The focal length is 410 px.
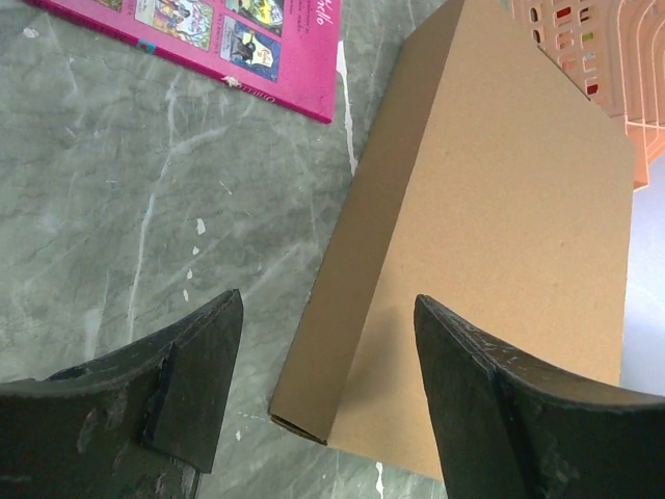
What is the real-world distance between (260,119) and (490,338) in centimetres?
15.2

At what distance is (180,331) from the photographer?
103mm

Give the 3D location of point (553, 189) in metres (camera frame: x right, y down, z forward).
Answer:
(0.132, -0.037, 0.241)

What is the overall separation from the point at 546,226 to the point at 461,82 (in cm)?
9.5

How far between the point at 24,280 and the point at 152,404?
0.299 ft

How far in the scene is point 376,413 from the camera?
6.42 inches

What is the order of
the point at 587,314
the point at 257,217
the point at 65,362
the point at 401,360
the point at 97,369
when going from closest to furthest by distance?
the point at 97,369 < the point at 65,362 < the point at 401,360 < the point at 257,217 < the point at 587,314

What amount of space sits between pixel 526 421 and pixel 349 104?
0.702 feet

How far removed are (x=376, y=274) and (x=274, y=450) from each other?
0.341 ft

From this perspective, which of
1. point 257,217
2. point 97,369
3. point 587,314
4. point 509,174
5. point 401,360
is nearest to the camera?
point 97,369

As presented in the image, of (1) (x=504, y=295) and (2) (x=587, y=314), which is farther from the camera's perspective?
(2) (x=587, y=314)

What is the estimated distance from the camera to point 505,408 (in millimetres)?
77

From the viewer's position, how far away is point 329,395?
0.532 ft

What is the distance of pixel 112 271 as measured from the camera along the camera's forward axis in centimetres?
15.5

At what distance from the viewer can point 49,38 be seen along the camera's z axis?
143 millimetres

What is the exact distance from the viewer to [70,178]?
0.146 meters

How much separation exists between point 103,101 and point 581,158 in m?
0.270

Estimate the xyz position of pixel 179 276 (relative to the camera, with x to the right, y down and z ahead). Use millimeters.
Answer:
(-64, 10, 172)

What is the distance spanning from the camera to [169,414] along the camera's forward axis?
3.32 inches

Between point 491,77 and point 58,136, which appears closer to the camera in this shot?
point 58,136

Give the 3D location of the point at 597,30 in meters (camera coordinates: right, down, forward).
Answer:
(0.238, -0.198, 0.359)

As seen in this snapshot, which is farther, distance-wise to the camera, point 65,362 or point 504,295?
point 504,295

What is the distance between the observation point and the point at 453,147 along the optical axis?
0.661 ft
